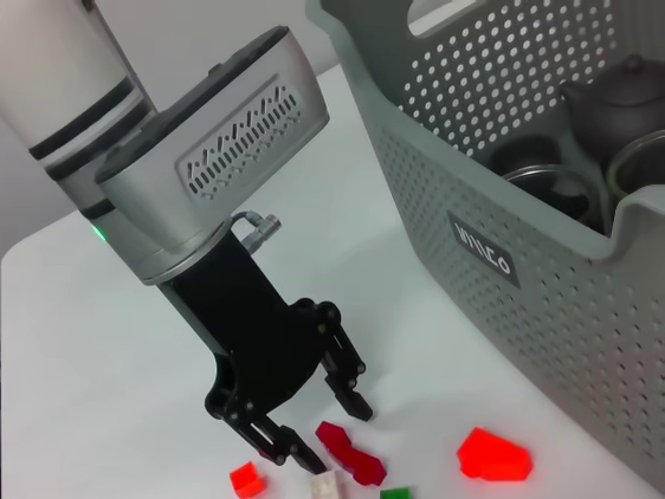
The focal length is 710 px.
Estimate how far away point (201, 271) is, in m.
0.323
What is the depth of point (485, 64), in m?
0.508
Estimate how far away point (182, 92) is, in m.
0.779
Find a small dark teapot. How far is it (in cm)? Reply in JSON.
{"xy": [618, 96], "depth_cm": 48.7}
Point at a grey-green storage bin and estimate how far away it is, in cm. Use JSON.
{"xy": [523, 272], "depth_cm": 31.7}
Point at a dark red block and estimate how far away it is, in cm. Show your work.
Pixel: (352, 452)
Opposite edges: (317, 426), (382, 482)
Size in the image = sqrt((382 - 317)^2 + (482 - 426)^2) = 86 px
Physical size: about 5.1 cm
Distance from the camera = focal length * physical size / size in the image = 710 * 5.1 / 86 = 42.1 cm
